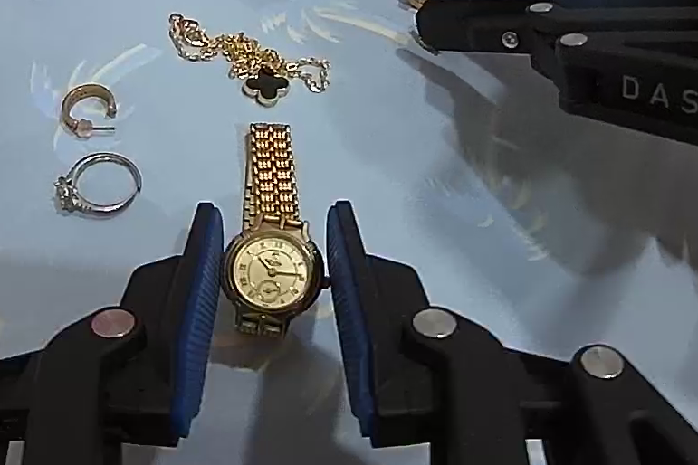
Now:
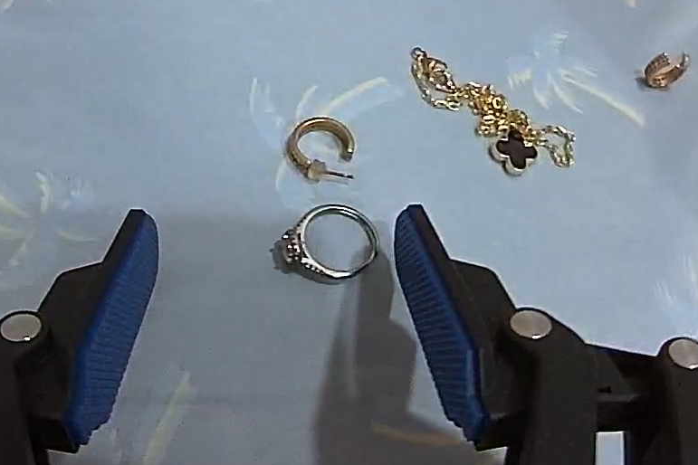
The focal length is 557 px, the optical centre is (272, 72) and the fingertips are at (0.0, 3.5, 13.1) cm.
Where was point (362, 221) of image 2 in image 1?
[126, 163]
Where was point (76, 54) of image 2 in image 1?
out of view
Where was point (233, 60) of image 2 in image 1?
[16, 51]
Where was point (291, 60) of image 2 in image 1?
[65, 42]
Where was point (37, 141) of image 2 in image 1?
out of view
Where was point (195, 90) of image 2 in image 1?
out of view
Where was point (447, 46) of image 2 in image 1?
[200, 8]
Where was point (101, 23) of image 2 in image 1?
out of view
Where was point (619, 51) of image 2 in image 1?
out of view
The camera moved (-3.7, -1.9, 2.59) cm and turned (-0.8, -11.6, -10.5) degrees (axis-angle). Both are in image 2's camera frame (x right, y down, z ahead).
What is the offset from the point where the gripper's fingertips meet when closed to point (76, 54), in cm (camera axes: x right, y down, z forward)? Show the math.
Same point in image 1: out of view, so can't triangulate
Estimated depth ~ 16.8 cm
Right of the camera ~ -6.2 cm
Down from the camera ~ -0.5 cm
Offset = (right, down, depth) - fingertips = (-6.2, -0.5, 16.8) - (0.0, 3.5, 13.1) = (-6.2, -4.0, 3.7) cm
Between the fingers? no
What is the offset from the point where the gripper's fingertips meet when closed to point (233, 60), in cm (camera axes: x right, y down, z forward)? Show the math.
Same point in image 1: (16, 51)
Lens distortion: too large to triangulate
Estimated depth ~ 17.0 cm
Right of the camera = (x - centre x) * depth / focal length = (233 - 272) * 17.0 / 557 = -1.2 cm
Down from the camera = (y - centre y) * depth / focal length = (60 - 72) * 17.0 / 557 = -0.4 cm
Offset = (right, down, depth) - fingertips = (-1.2, -0.4, 17.0) - (0.0, 3.5, 13.1) = (-1.2, -3.9, 3.9) cm
Between the fingers? no
